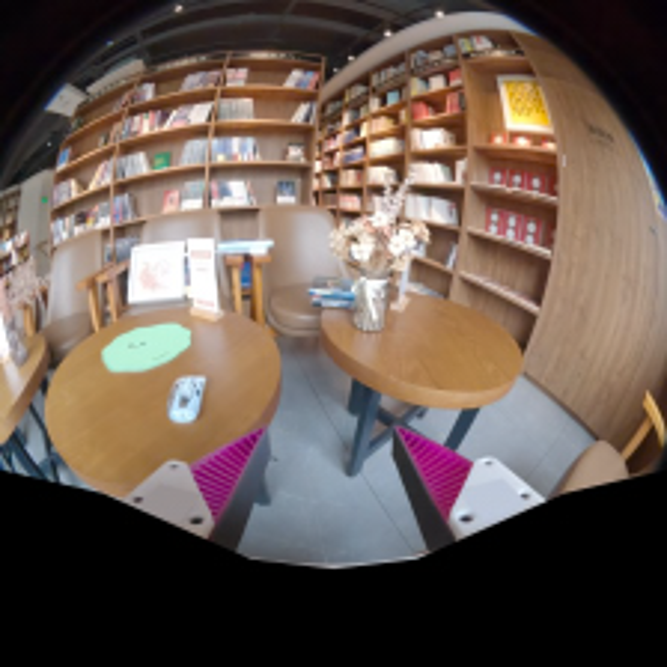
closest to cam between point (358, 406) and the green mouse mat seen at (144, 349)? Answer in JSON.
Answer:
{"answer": "green mouse mat seen at (144, 349)"}
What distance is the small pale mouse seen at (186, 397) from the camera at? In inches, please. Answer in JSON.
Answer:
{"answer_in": 14.2}
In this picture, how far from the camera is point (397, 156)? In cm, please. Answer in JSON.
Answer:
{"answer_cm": 231.1}
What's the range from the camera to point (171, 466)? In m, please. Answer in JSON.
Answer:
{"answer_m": 0.089}
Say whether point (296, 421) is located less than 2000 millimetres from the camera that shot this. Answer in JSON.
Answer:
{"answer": true}
